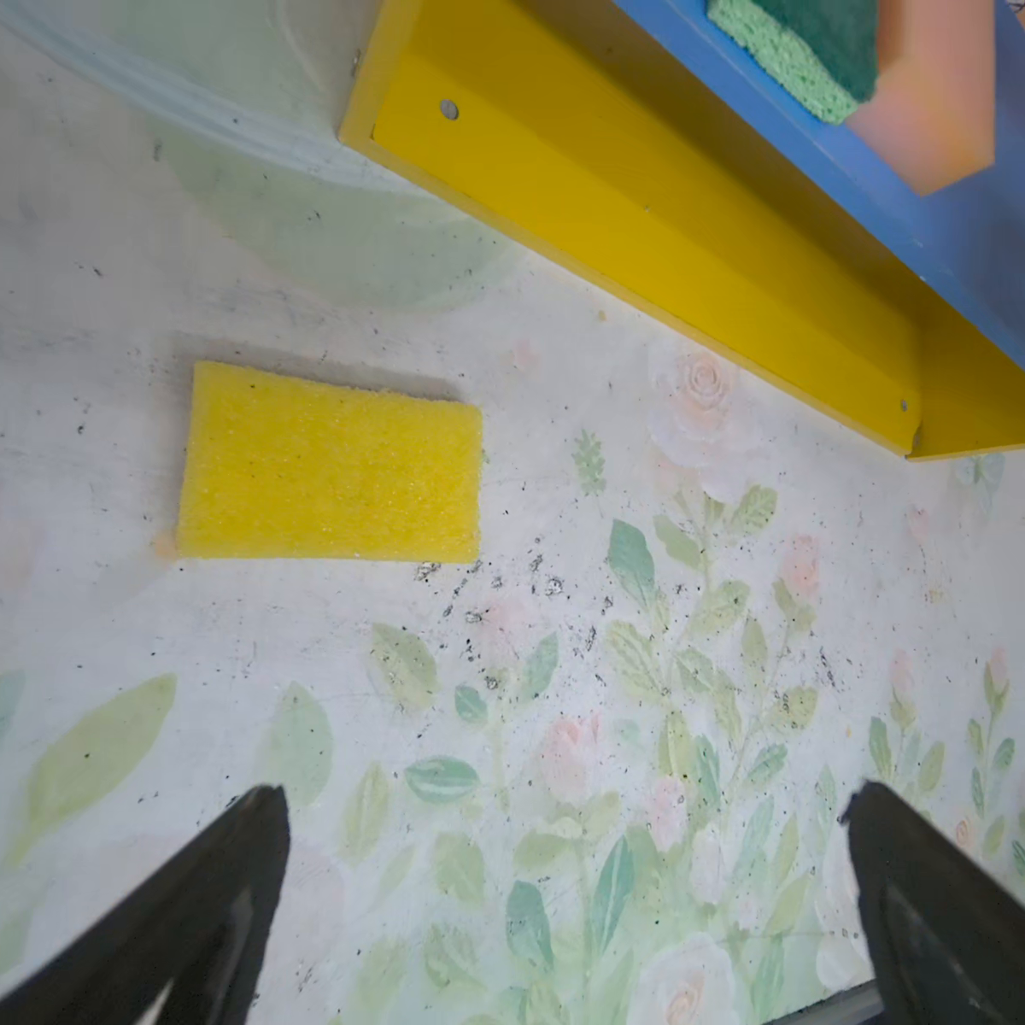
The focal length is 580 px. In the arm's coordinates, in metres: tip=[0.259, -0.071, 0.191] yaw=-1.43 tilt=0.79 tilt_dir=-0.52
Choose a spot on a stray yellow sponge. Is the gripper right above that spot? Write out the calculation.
Stray yellow sponge: at (327, 471)
Where the gripper would land: (339, 672)
Error right in the image: about -0.012 m
Error up in the image: about 0.076 m
Image right, in the arm's axes = (cos(yaw), sin(yaw)) = (cos(-1.43), sin(-1.43)) = (0.140, -0.990)
Image up, in the arm's axes = (-sin(yaw), cos(yaw)) = (0.990, 0.140)
Move = error right * image right + error up * image up = -0.012 * (0.140, -0.990) + 0.076 * (0.990, 0.140) = (0.074, 0.023) m
Target = tip + move = (0.259, -0.071) + (0.074, 0.023) = (0.333, -0.048) m
Length of the move = sqrt(0.074^2 + 0.023^2) = 0.077 m
Lined up (within 0.02 m)? 0.077 >= 0.02, so no
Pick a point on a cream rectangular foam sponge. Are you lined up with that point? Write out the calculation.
Cream rectangular foam sponge: at (925, 122)
Where the gripper would land: (339, 672)
Error right in the image: about 0.176 m
Error up in the image: about 0.201 m
Image right, in the arm's axes = (cos(yaw), sin(yaw)) = (cos(-1.43), sin(-1.43)) = (0.140, -0.990)
Image up, in the arm's axes = (-sin(yaw), cos(yaw)) = (0.990, 0.140)
Move = error right * image right + error up * image up = 0.176 * (0.140, -0.990) + 0.201 * (0.990, 0.140) = (0.224, -0.146) m
Target = tip + move = (0.259, -0.071) + (0.224, -0.146) = (0.483, -0.217) m
Length of the move = sqrt(0.224^2 + (-0.146)^2) = 0.267 m
Lined up (within 0.02 m)? 0.267 >= 0.02, so no
